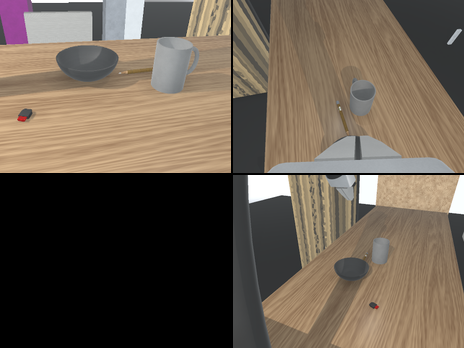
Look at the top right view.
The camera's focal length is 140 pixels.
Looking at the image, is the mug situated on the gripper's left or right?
Right, I think.
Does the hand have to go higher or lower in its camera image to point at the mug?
In the picture, up.
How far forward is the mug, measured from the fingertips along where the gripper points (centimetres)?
Around 37.5 cm forward.
